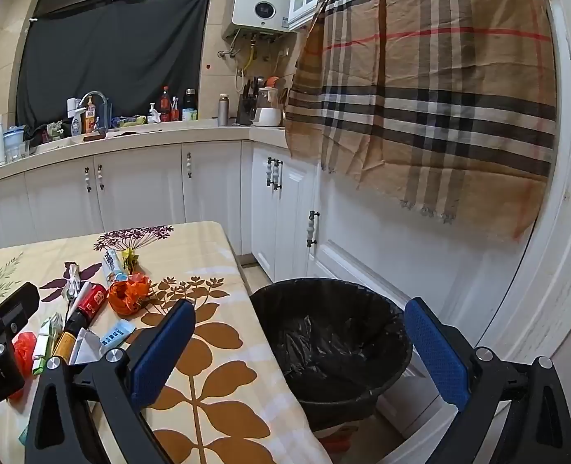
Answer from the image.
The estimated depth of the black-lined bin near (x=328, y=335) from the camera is 46.1 centimeters.
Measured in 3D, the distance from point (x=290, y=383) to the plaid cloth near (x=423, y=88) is 53.0 centimeters.
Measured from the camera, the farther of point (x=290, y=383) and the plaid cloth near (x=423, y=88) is point (x=290, y=383).
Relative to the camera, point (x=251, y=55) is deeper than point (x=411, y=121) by 101.6 centimeters.
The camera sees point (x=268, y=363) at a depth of 21.6 centimeters.
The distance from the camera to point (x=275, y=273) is 116.4 centimeters.
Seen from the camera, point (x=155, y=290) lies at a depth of 30.1 centimeters.
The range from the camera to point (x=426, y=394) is 43.5 centimeters.
